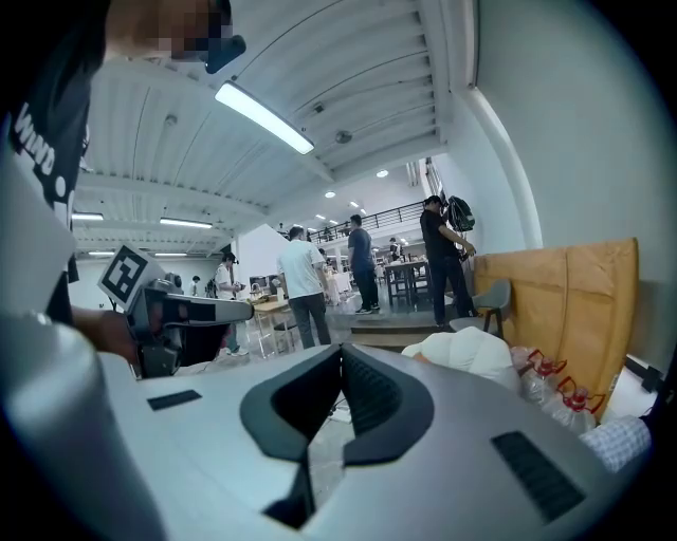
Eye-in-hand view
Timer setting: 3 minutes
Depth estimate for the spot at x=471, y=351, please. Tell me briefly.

I'd estimate 74cm.

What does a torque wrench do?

It tightens a bolt or nut to a chosen amount of torque.

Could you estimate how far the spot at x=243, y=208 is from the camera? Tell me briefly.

306cm from the camera.

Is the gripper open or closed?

The gripper's fingertips are together, so it looks closed.

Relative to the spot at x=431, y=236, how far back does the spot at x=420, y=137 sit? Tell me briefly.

26cm more distance.

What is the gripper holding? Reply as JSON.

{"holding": null}

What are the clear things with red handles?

Clear plastic bottles or jugs

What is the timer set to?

3 minutes

